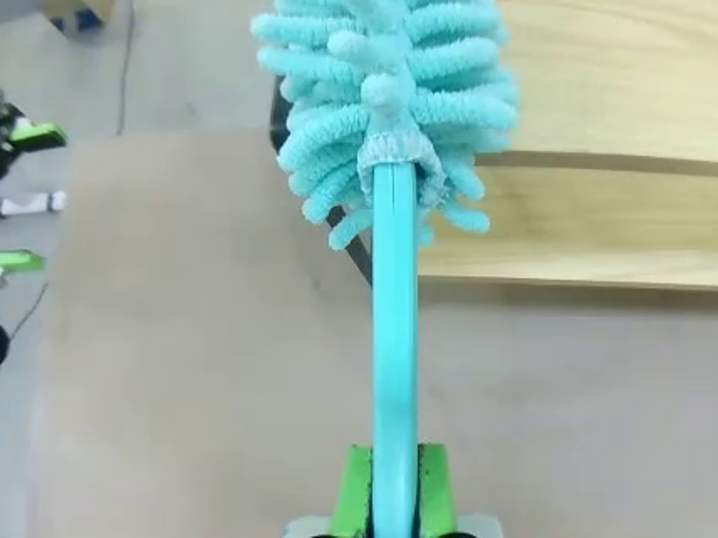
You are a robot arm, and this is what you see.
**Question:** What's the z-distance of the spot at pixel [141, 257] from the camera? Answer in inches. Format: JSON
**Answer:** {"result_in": 24.2}

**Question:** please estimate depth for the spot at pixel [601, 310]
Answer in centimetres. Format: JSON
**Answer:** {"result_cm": 51.9}

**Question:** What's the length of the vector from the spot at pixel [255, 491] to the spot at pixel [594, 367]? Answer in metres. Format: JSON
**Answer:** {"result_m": 0.330}

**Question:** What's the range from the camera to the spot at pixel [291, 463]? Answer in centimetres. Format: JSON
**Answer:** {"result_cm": 53.3}

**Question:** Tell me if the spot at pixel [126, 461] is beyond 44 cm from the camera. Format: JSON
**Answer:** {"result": true}

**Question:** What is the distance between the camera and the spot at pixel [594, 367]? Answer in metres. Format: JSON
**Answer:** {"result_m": 0.507}

